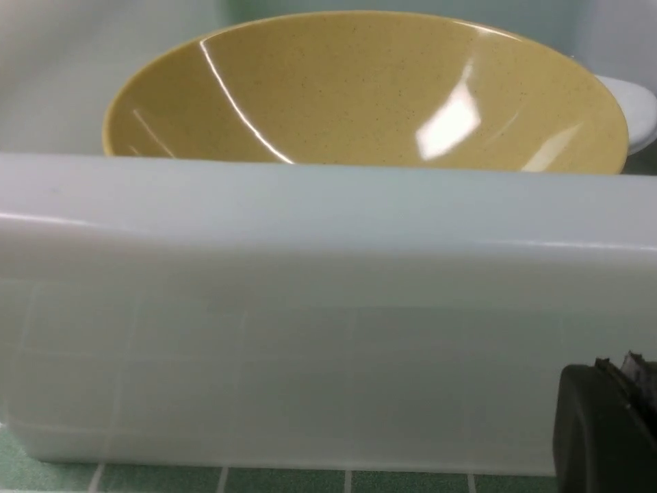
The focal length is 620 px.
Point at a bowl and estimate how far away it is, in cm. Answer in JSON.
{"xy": [362, 88], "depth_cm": 35.3}
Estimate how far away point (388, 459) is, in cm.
22.6
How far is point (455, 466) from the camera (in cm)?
23.1
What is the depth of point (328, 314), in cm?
15.4
